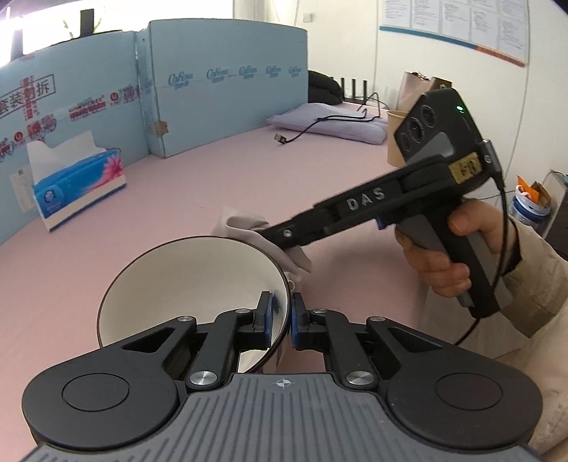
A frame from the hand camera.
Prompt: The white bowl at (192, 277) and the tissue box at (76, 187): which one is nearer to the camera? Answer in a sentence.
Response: Checking the white bowl at (192, 277) against the tissue box at (76, 187), the one with less depth is the white bowl.

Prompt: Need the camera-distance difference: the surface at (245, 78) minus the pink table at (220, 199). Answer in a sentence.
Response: Along the viewing axis, the surface at (245, 78) lies beyond the pink table at (220, 199) by 191 mm.

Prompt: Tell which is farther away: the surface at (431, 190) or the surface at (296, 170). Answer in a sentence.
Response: Of the two, the surface at (431, 190) and the surface at (296, 170), the farther is the surface at (296, 170).

